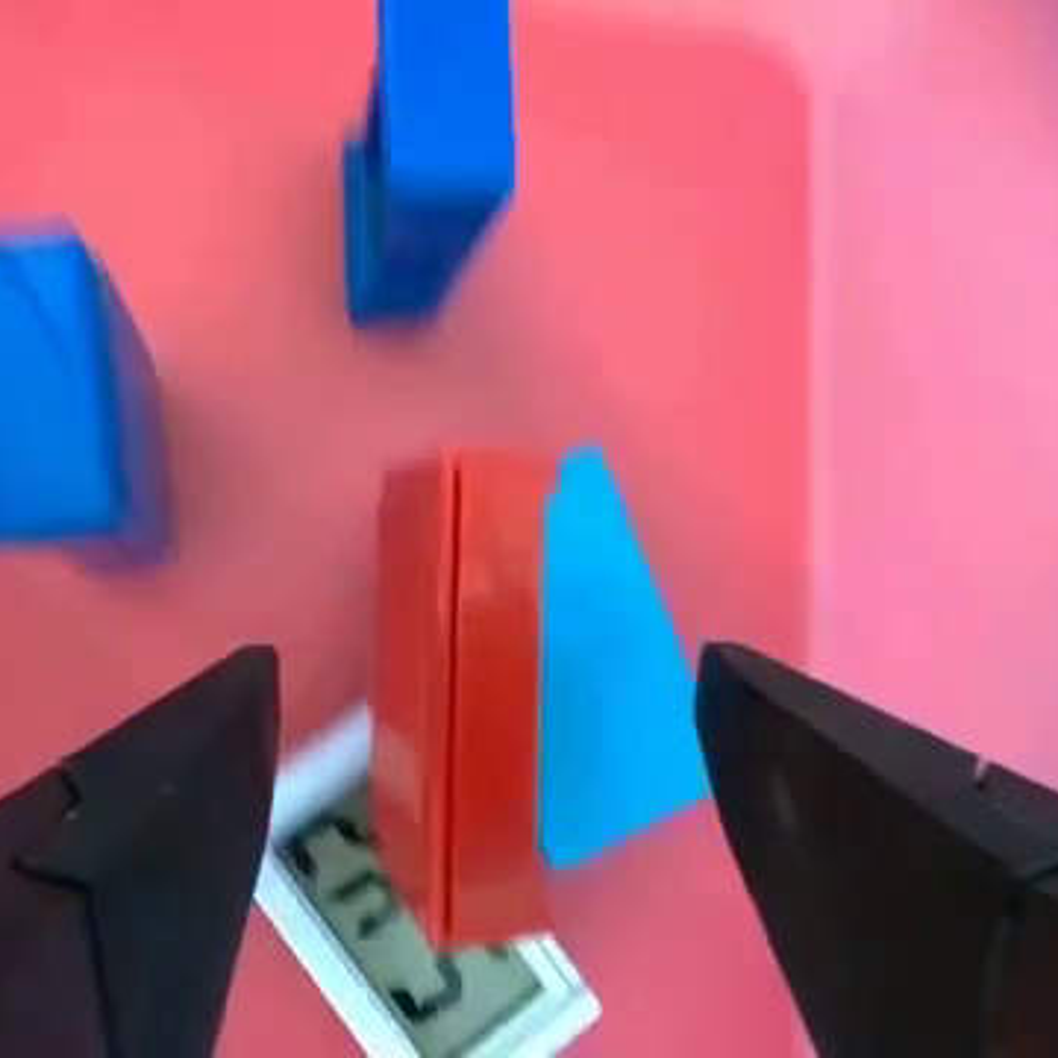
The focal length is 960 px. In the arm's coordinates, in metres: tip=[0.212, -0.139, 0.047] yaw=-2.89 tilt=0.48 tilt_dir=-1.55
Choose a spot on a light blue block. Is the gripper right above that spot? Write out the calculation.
Light blue block: pixel (615, 683)
Spot straight below the gripper: (486, 680)
Offset right in the picture ≈ 0.028 m
Offset up in the picture ≈ -0.002 m
Picture right, in the arm's axes = (cos(yaw), sin(yaw)) = (cos(-2.89), sin(-2.89)) = (-0.969, -0.249)
Picture up, in the arm's axes = (-sin(yaw), cos(yaw)) = (0.249, -0.969)
Move = offset right × picture right + offset up × picture up = 0.028 × (-0.969, -0.249) + (-0.002) × (0.249, -0.969) = (-0.028, -0.005) m
Target = tip + move = (0.212, -0.139) + (-0.028, -0.005) = (0.184, -0.144) m
Length of the move = √((-0.028)² + (-0.005)²) = 0.028 m
Lined up (within 0.02 m)? 0.028 ≥ 0.02, so no
